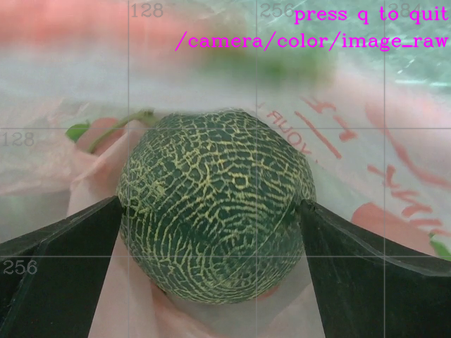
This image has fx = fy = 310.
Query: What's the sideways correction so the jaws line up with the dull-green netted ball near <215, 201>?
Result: Right: 4 mm
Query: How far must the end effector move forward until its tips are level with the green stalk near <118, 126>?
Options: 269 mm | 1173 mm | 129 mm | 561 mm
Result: 129 mm
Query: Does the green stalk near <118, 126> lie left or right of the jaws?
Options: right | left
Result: left
